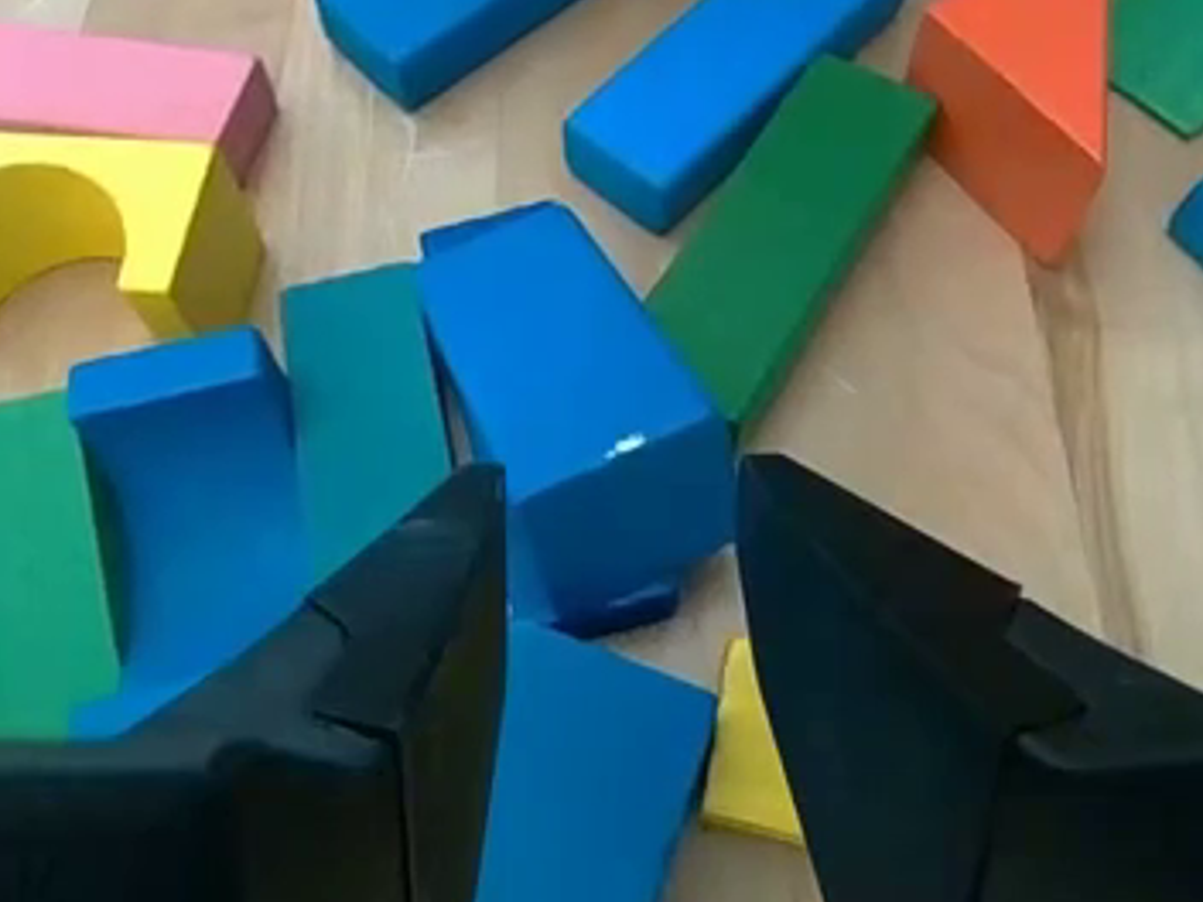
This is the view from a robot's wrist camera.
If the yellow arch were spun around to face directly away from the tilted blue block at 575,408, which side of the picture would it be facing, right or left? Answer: left
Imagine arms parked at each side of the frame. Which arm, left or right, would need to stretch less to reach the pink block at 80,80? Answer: left
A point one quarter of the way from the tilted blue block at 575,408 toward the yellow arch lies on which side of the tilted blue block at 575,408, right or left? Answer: left
